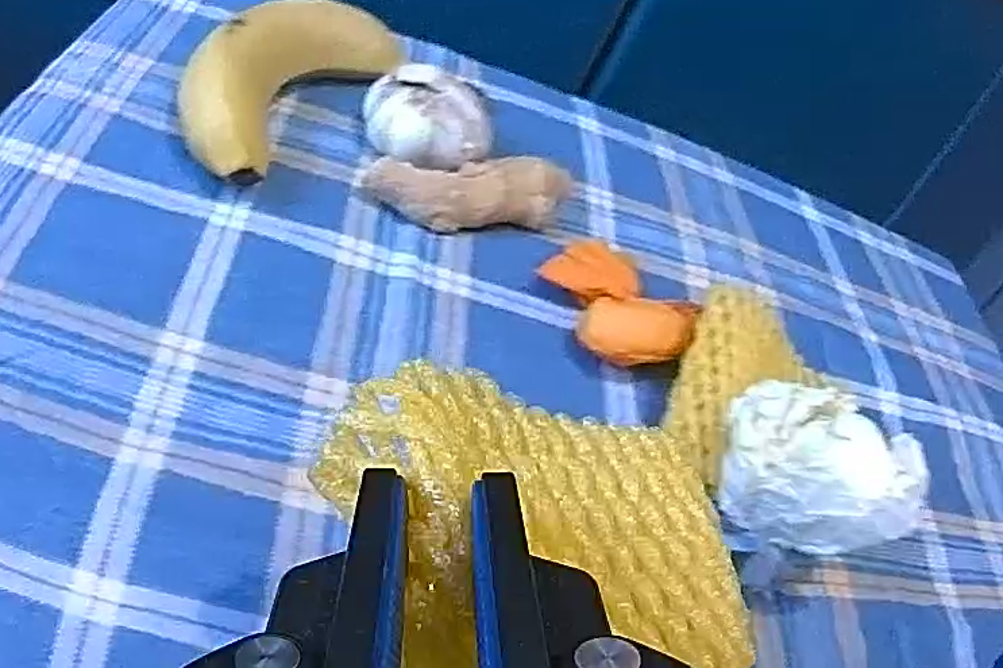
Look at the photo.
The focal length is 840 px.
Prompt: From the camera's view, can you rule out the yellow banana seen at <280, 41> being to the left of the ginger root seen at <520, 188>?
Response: No

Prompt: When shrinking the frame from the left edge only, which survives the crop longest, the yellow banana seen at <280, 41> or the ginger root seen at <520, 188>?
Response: The ginger root

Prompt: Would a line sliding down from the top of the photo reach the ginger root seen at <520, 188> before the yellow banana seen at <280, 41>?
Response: No

